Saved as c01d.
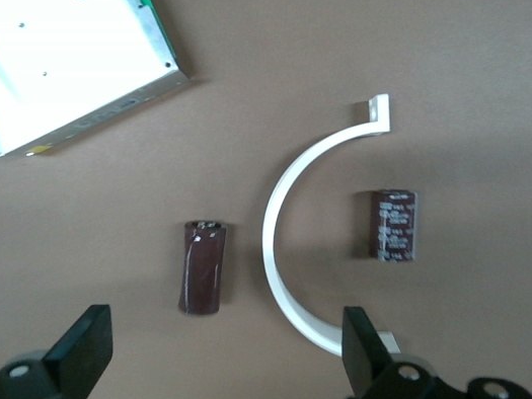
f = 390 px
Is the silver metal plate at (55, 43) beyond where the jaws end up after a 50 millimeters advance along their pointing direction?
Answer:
Yes.
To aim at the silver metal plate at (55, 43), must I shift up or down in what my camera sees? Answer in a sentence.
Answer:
The gripper should go up.
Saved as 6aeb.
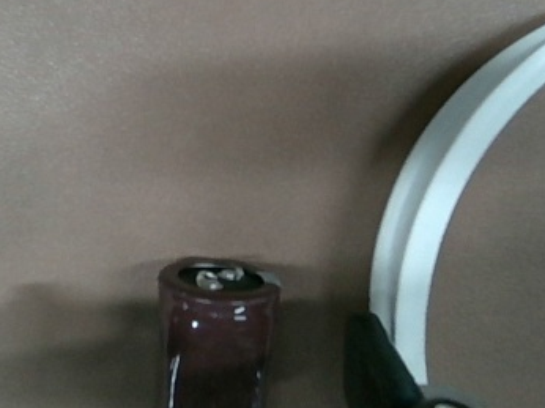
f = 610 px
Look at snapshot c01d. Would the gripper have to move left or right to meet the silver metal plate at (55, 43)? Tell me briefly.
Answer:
Hmm, left.
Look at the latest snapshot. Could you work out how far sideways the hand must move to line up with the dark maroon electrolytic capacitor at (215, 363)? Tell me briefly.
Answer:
For the dark maroon electrolytic capacitor at (215, 363): 13 millimeters right.
